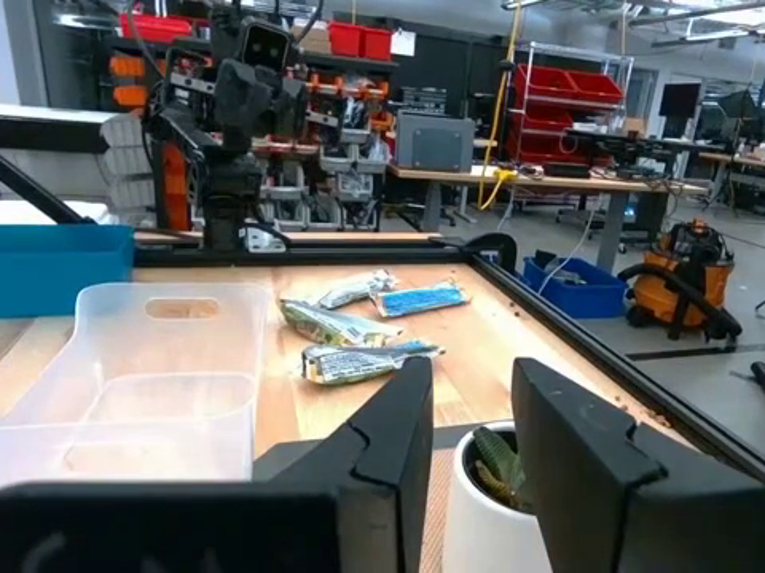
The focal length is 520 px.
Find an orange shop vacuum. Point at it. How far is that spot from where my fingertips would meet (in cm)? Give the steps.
Where the fingertips would meet: pixel (473, 377), depth ≈ 10.9 cm
Orange shop vacuum: pixel (678, 293), depth ≈ 264.0 cm
Forward = object depth − fingertip depth = 264.0 − 10.9 = 253.1 cm
Right of the fingertips ≈ 129.5 cm
Down from the fingertips ≈ 0.2 cm
Straight-line distance = √(forward² + right² + down²) = √(253.1² + 129.5² + 0.2²) = 284.3 cm
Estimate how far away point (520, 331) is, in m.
0.595
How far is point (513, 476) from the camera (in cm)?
24.1
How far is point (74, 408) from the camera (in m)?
0.369
